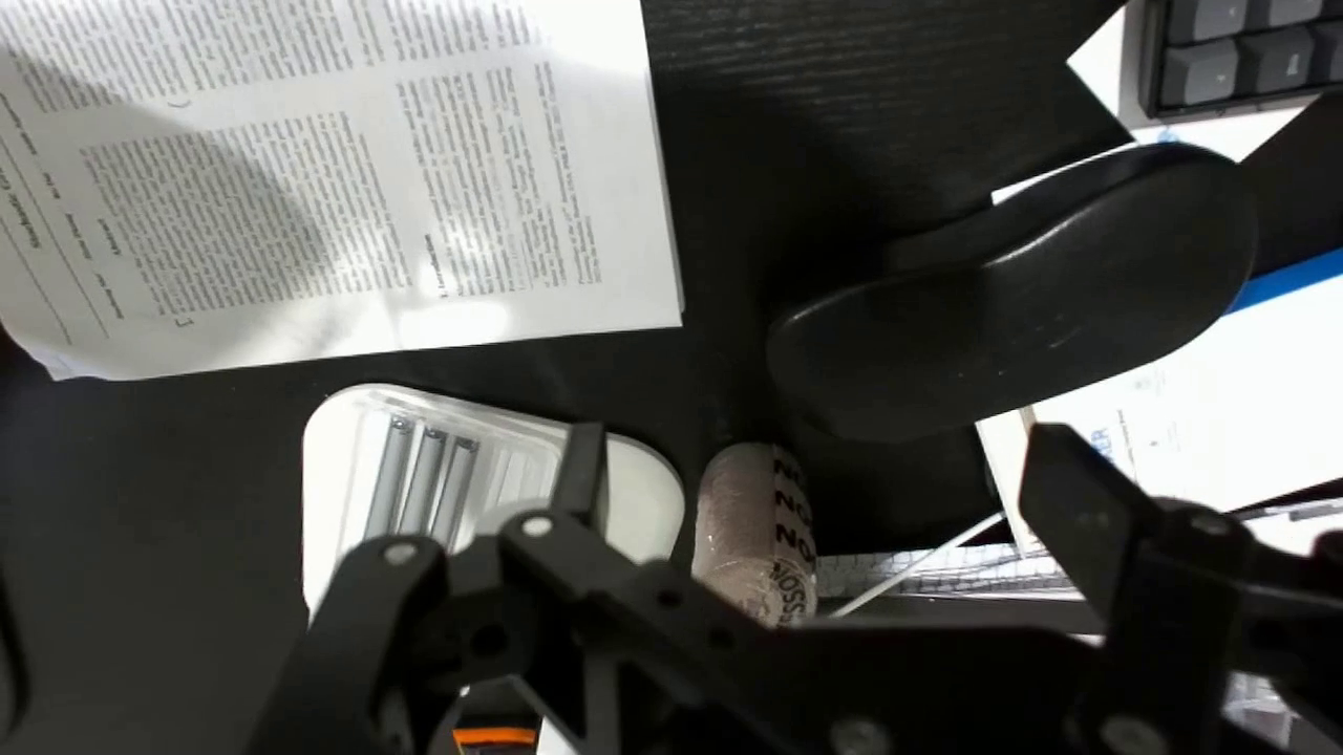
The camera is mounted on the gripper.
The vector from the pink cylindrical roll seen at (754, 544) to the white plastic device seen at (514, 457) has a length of 5 inches.
